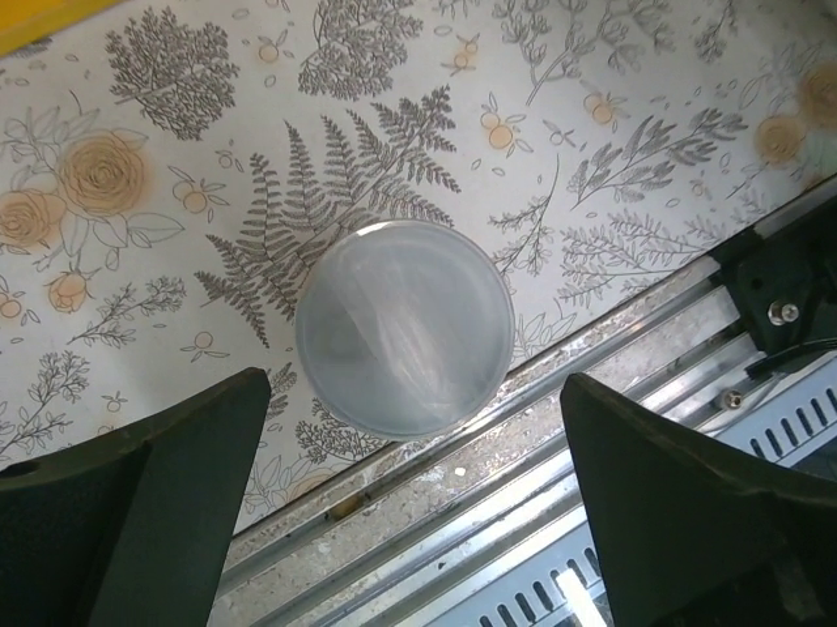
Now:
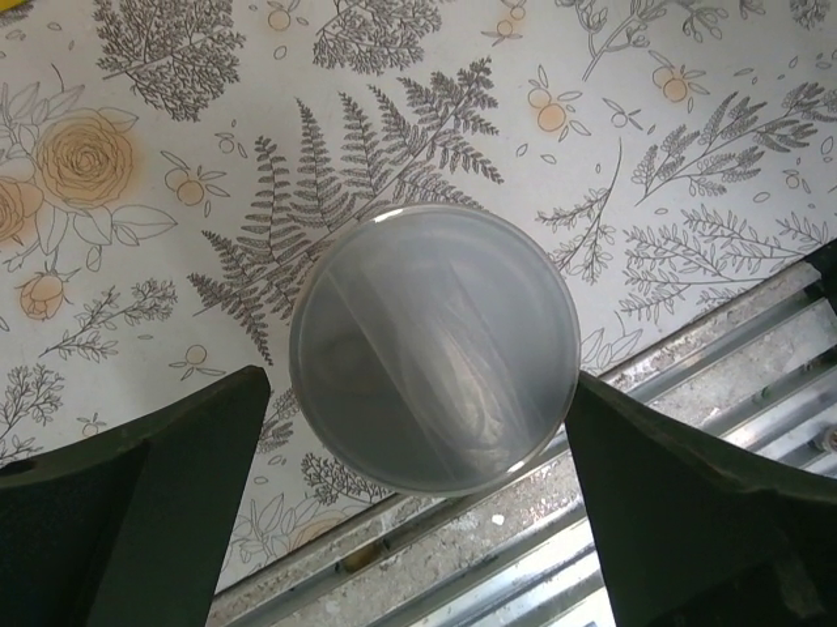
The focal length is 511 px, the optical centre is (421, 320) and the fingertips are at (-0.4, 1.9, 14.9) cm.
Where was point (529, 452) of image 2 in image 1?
[477, 406]
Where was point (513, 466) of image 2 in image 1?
[464, 417]
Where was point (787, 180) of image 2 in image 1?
[694, 189]
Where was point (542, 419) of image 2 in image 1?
[486, 382]
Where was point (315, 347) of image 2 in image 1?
[315, 330]
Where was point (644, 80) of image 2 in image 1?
[576, 105]
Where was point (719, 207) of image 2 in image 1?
[639, 211]
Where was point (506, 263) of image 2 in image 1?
[458, 265]
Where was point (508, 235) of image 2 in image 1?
[460, 244]
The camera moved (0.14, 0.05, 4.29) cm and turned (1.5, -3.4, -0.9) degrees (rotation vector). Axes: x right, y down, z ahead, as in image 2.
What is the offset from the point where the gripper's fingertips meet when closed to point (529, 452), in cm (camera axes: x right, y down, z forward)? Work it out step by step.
Match in image 1: (477, 406)
Lens distortion: small
Corrected for the turn = (477, 406) rotated by (-1.5, 3.4, 0.9) degrees = (507, 422)
Disparity in y = 422 - 452 = -30 px
Pixels from centre = 422 - 320 = 102 px
Depth = (focal length * move down - pixels from centre * move ahead) / disparity = (511 * 0.05 - 102 * 4.29) / (-30) = (25.55 - 437.58) / (-30) = -412.03 / (-30) = 13.7 cm
Right of the camera = (x - centre x) * depth / focal length = (529 - 421) * 13.7 / 511 = 2.9 cm
Down from the camera = (y - centre y) * depth / focal length = (452 - 320) * 13.7 / 511 = 3.5 cm
From the fingertips = (right, down, depth) - fingertips = (2.9, 3.5, 13.7) - (-0.4, 1.9, 14.9) = (3.3, 1.6, -1.2) cm
Is that point where the fingertips would close? maybe
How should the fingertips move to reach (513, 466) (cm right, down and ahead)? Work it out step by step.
Match in image 1: (464, 417)
Lens distortion: small
Corrected for the turn = (464, 417) rotated by (-1.5, 3.4, 0.9) degrees = (493, 433)
Disparity in y = 433 - 466 = -33 px
Pixels from centre = 433 - 320 = 113 px
Depth = (focal length * move down - pixels from centre * move ahead) / disparity = (511 * 0.05 - 113 * 4.29) / (-33) = (25.55 - 484.77) / (-33) = -459.22 / (-33) = 13.9 cm
Right of the camera = (x - centre x) * depth / focal length = (513 - 421) * 13.9 / 511 = 2.5 cm
Down from the camera = (y - centre y) * depth / focal length = (466 - 320) * 13.9 / 511 = 4.0 cm
From the fingertips = (right, down, depth) - fingertips = (2.5, 4.0, 13.9) - (-0.4, 1.9, 14.9) = (2.9, 2.1, -1.0) cm
Is that point where the fingertips would close? maybe
